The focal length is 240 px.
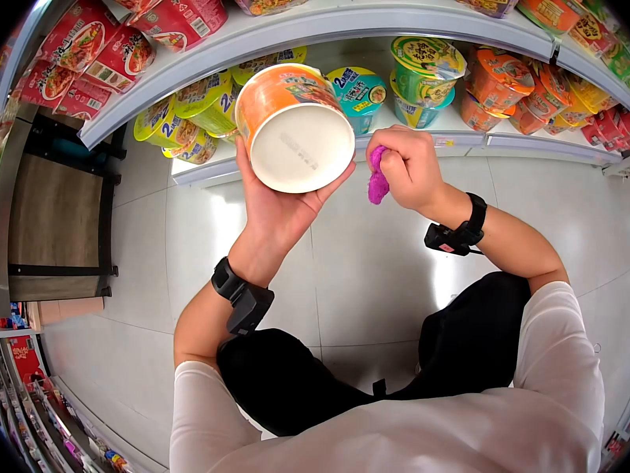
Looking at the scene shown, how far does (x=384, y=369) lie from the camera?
61.8 centimetres

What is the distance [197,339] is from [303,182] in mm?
247

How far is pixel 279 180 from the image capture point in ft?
0.842

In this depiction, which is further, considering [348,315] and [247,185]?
[348,315]

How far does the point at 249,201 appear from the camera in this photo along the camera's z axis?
261 millimetres

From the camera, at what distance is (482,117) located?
39.9 centimetres

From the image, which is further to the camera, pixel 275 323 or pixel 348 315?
pixel 275 323

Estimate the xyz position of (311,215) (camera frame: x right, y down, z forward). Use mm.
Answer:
(-4, -25, 285)

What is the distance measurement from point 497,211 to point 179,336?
0.457 meters

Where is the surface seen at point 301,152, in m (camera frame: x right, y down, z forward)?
(-0.014, -0.088, 0.243)

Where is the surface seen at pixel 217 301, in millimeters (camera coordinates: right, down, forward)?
(-123, 82, 280)

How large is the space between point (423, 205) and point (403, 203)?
2.5 cm

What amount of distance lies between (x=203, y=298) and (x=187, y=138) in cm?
39.2

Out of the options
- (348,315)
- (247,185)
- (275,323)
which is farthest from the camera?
(275,323)

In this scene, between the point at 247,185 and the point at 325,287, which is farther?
the point at 325,287

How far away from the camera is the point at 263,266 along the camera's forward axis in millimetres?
272

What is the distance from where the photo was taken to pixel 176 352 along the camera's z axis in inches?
10.93

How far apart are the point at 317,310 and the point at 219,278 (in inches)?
17.83

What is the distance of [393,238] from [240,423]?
0.562 metres

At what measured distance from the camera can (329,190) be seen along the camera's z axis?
0.280 metres

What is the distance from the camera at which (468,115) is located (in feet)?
1.406

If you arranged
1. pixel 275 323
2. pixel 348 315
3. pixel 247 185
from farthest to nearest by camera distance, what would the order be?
1. pixel 275 323
2. pixel 348 315
3. pixel 247 185

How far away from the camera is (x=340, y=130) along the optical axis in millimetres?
226
